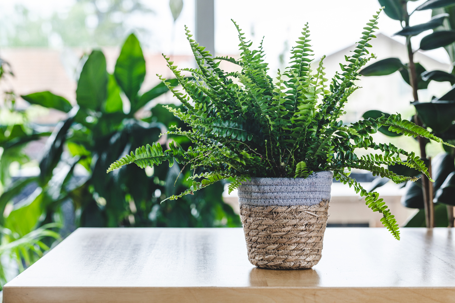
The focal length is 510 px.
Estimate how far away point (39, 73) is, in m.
2.065
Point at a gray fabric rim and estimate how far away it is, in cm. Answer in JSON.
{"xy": [286, 190], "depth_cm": 76.8}
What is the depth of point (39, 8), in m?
1.964
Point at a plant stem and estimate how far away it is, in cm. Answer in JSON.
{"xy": [419, 123], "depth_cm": 125.0}
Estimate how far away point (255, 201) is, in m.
0.784
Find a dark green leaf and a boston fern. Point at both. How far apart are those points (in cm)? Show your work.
Dark green leaf: pixel (55, 148), depth ≈ 149.0 cm
Boston fern: pixel (278, 121), depth ≈ 75.9 cm
Difference in the image plane ≈ 57.6 cm
Depth difference = 149.0 - 75.9 = 73.1 cm
Straight-line distance = sqrt(difference in the image plane^2 + depth difference^2) = sqrt(57.6^2 + 73.1^2) = 93.1 cm
